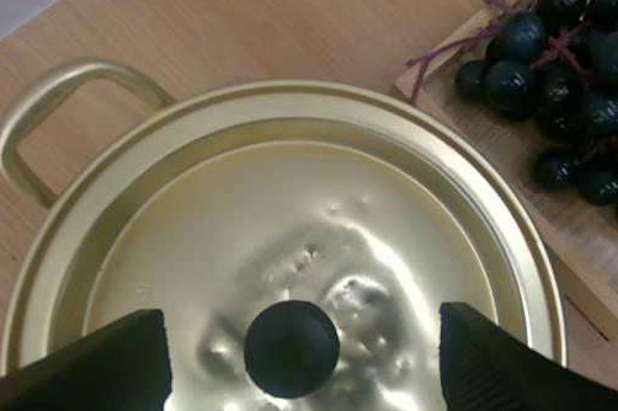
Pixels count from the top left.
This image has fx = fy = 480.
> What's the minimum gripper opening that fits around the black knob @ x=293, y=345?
2.6 cm
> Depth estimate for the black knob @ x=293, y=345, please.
12.0 cm
